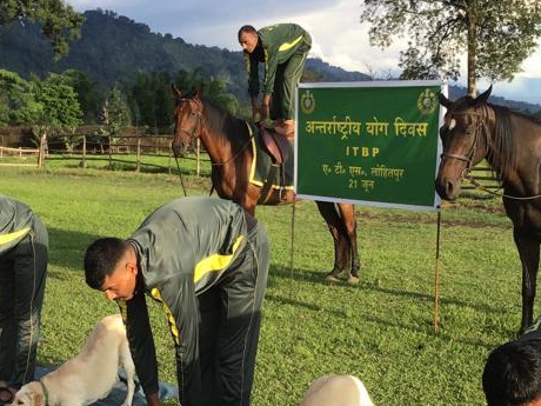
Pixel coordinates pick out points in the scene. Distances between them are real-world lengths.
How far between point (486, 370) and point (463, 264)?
12032 millimetres

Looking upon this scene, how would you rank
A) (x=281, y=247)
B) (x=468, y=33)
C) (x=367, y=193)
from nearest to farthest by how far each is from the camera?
(x=367, y=193) → (x=281, y=247) → (x=468, y=33)

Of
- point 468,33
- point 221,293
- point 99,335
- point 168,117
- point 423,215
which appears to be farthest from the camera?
point 168,117

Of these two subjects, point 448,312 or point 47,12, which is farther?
point 47,12

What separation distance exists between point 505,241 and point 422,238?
1.67m

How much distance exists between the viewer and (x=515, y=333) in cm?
1010

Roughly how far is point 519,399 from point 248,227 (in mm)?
2832

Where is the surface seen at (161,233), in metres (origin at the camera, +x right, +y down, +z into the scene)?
(-0.65, 0.18, 5.19)

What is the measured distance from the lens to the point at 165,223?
528 cm

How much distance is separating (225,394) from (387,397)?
256cm

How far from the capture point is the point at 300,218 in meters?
23.2

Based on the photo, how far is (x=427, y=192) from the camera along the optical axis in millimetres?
10348

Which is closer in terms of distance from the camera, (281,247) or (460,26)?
(281,247)

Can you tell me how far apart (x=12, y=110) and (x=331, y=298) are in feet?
235

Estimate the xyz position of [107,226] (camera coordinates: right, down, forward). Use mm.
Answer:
(-3713, 530, 19849)

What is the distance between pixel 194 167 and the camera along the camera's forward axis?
122 ft

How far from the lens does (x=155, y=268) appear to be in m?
5.08

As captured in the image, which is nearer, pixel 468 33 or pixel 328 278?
pixel 328 278

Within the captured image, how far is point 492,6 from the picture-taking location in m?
40.1

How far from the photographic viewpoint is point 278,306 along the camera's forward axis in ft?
37.8

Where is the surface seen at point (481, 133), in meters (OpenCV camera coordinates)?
(2.17, -0.70, 9.50)

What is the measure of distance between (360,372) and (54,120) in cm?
6983

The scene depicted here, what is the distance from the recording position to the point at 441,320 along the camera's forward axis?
1082 centimetres
